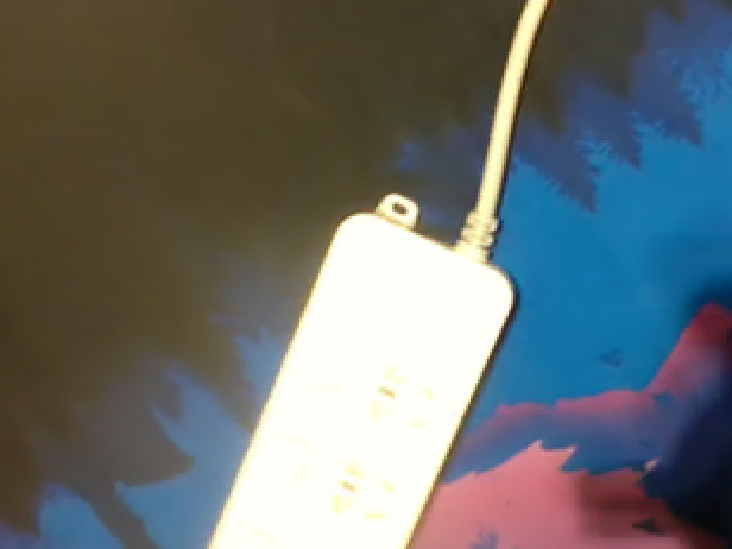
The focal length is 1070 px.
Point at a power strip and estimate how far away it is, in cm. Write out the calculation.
Location: (409, 303)
Opposite edges: (256, 434), (423, 508)
Size in the image = √((423 - 256)² + (508 - 434)²) = 183 px
True size ≈ 7.4 cm
Depth = focal length × true size / size in the image = 1070 × 7.4 / 183 = 43.3 cm
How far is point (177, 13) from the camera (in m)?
0.416
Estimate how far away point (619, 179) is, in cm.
42.6
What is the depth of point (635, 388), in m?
0.443
